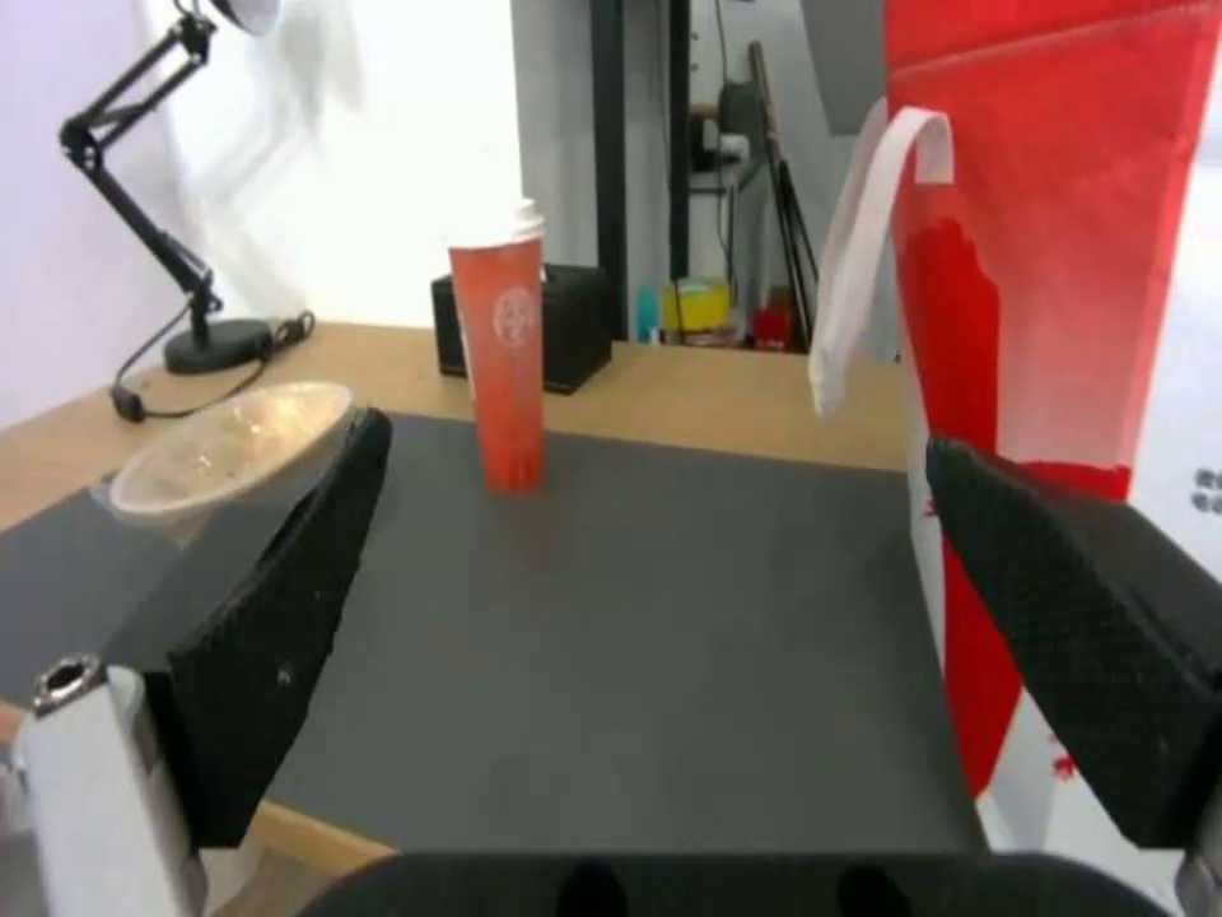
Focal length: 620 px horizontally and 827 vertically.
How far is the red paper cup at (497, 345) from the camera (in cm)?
52.6
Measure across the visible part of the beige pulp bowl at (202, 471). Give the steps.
Physical span: about 20.3 cm
Edges: (119, 516), (350, 392)
Span in pixels = sqrt((350 - 119)^2 + (516 - 392)^2) = 262 px
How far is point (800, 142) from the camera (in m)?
2.639
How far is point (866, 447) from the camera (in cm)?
60.8
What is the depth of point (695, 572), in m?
0.463
